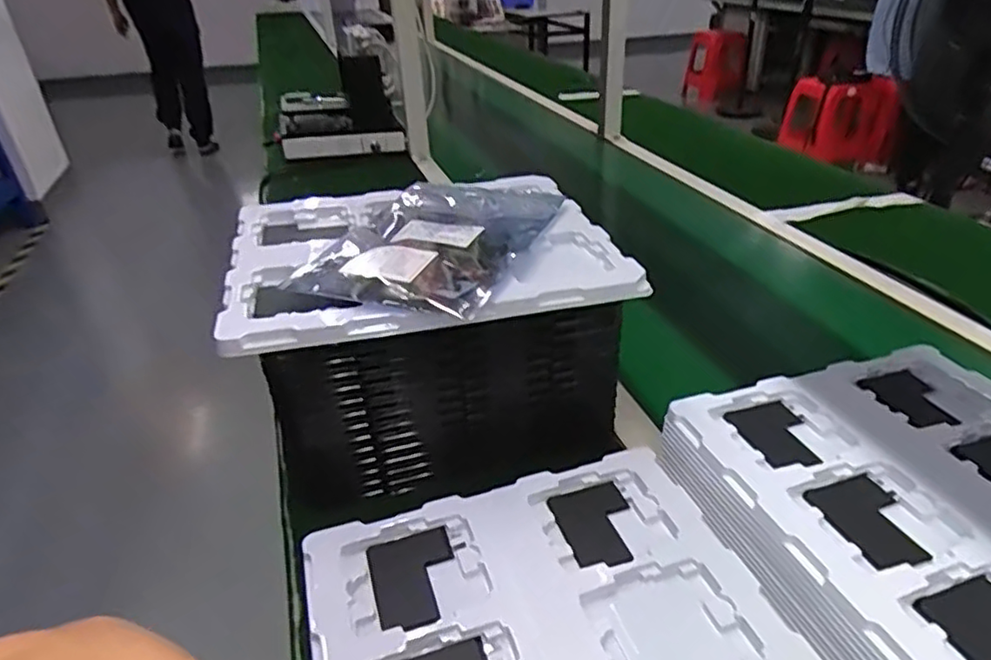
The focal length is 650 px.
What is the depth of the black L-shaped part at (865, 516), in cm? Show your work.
Endpoints: (832, 483), (917, 565)
Physical size ≈ 7.8 cm
Size in the image = √((917 - 832)² + (565 - 483)²) = 118 px
Distance from the camera = focal length × physical size / size in the image = 650 × 7.8 / 118 = 43.0 cm
